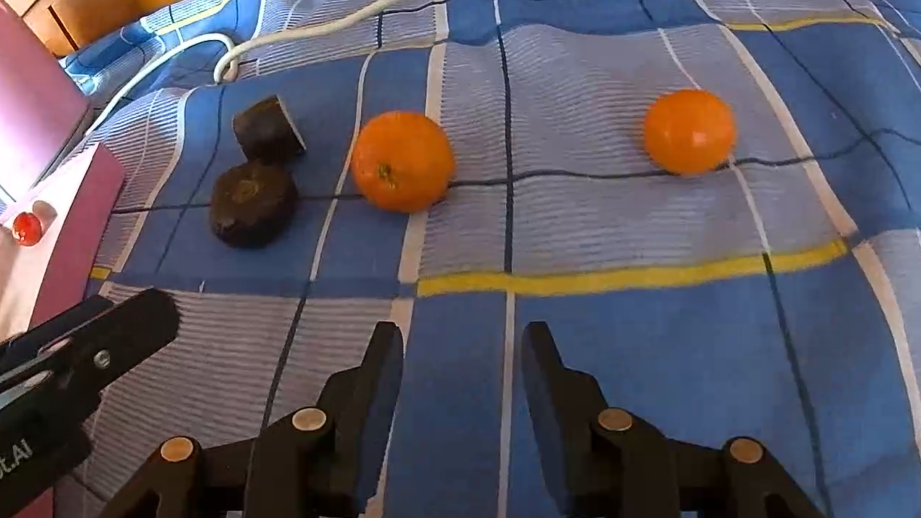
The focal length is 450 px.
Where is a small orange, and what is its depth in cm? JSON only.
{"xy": [403, 158], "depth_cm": 15.8}
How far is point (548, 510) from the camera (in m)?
0.098
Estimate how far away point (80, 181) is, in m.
0.196
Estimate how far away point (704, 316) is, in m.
0.124
